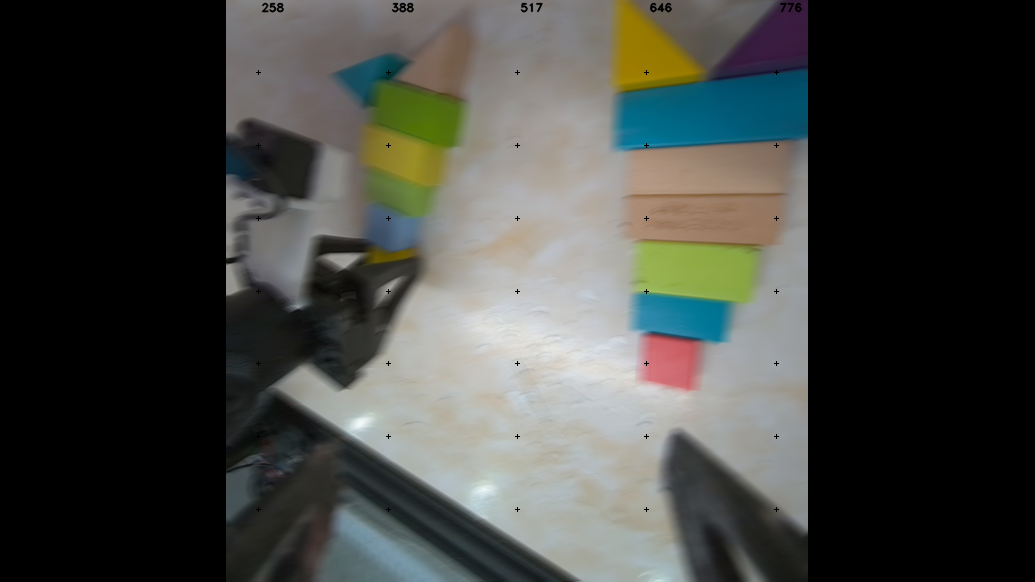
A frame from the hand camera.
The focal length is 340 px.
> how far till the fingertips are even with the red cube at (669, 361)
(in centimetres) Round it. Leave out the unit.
10
